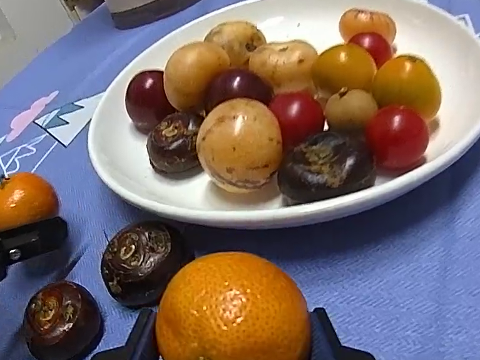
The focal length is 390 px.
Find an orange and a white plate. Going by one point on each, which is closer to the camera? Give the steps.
Orange: pixel (231, 329), depth ≈ 9.7 cm
White plate: pixel (308, 15), depth ≈ 29.2 cm
Depths: 9.7 < 29.2
Answer: orange
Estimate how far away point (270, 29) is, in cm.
30.2
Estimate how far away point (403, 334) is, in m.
0.132
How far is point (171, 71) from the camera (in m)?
0.213
